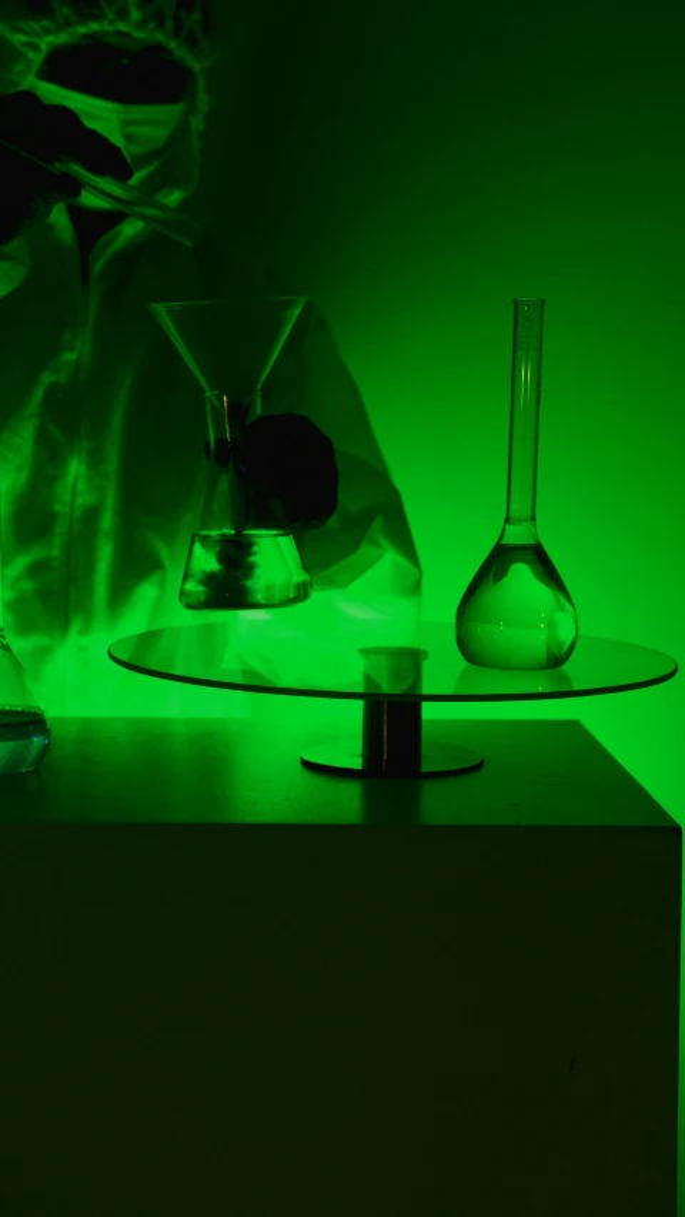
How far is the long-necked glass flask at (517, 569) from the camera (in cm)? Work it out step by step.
Edges: (520, 299), (520, 672)
Physical span: about 29.3 cm
Apparent span = 672 - 299 = 373 px
Focal length: about 1310 px
Depth = focal length * physical span / apparent span = 1310 * 29.3 / 373 = 102.9 cm
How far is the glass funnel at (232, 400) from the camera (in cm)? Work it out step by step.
Edges: (226, 302), (234, 610)
Physical span: about 28.4 cm
Apparent span = sqrt((234 - 226)^2 + (610 - 302)^2) = 308 px
Depth = focal length * physical span / apparent span = 1310 * 28.4 / 308 = 120.8 cm
